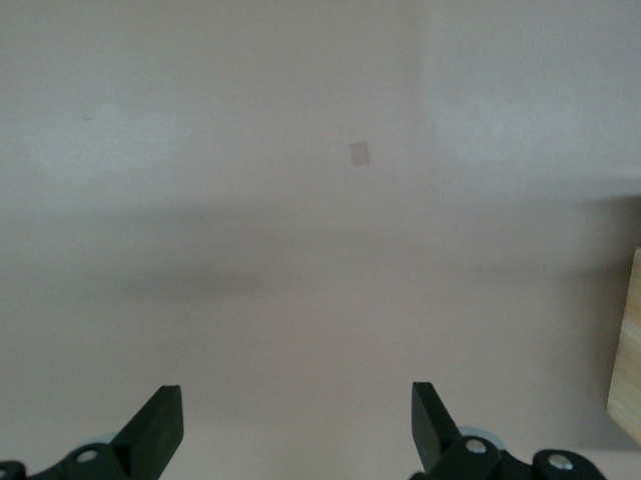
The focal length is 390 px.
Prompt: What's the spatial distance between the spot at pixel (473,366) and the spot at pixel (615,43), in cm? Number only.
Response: 46.1

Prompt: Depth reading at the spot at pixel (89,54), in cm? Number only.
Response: 50.6

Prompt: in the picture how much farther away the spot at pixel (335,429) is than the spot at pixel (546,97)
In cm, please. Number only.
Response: 11.8

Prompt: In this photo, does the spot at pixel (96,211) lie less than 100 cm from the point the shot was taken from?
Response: Yep

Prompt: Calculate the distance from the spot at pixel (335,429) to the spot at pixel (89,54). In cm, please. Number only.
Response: 64.1

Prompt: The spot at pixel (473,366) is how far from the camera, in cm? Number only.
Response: 57.5

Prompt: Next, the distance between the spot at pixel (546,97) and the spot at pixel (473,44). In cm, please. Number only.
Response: 11.6

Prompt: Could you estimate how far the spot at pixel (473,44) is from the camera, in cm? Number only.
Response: 48.1

